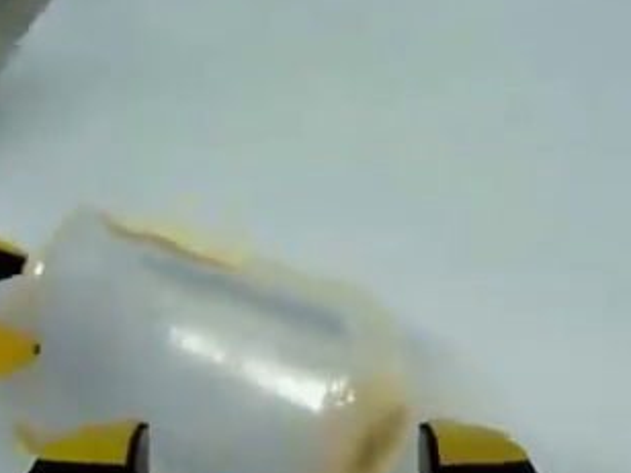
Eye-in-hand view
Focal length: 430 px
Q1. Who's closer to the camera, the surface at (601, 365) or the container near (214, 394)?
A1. surface at (601, 365)

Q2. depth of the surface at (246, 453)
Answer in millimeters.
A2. 192

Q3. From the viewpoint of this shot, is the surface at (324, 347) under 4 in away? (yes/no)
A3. No.

